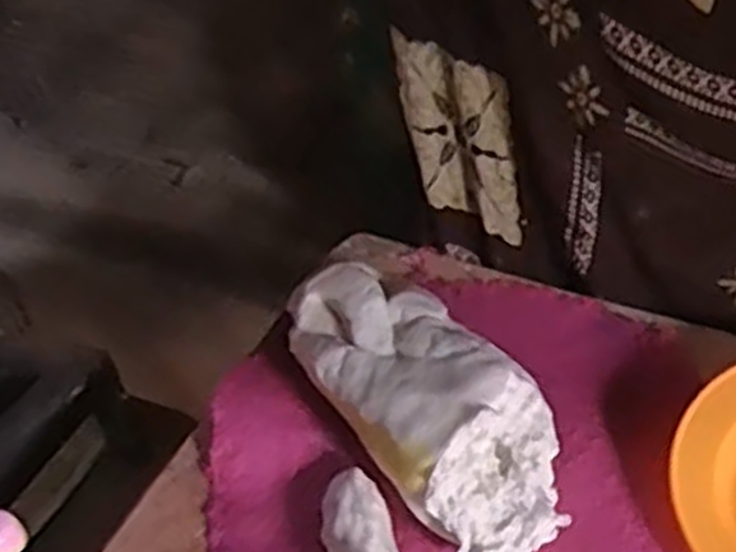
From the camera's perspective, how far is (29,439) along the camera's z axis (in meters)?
0.795

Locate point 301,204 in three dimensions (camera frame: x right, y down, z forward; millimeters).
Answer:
(-61, -70, 986)

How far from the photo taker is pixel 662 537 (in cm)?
55.4

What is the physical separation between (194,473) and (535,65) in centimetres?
34.8

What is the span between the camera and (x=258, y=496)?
2.082ft

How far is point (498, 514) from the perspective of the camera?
55.1 cm

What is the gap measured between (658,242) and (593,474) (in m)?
0.193

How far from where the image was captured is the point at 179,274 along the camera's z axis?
3.594 ft

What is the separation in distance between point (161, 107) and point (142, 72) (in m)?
0.047

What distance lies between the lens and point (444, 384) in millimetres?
561

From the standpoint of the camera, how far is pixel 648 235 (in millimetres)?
692

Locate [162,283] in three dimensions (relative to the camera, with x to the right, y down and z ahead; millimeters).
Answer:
(-219, 10, 1108)

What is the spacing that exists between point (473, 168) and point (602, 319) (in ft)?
0.489

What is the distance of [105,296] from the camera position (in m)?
1.141

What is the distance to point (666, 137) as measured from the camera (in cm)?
63.5

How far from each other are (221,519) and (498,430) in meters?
0.187

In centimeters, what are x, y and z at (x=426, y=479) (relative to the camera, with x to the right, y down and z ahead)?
(3.4, 11.5, 54.1)
